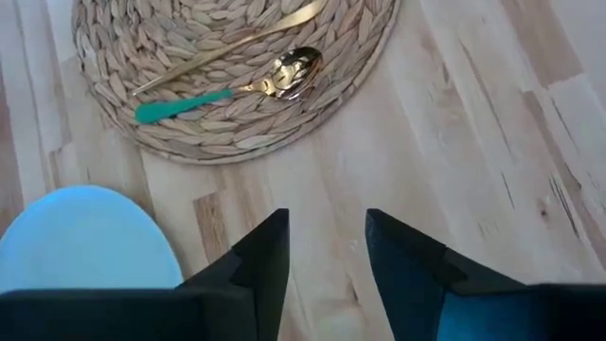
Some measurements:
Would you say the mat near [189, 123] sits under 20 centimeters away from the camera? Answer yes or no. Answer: no
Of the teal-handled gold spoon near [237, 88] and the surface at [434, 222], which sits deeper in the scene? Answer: the teal-handled gold spoon near [237, 88]
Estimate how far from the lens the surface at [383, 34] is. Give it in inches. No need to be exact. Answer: 11 inches
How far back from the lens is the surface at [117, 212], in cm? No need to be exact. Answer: 32 centimeters
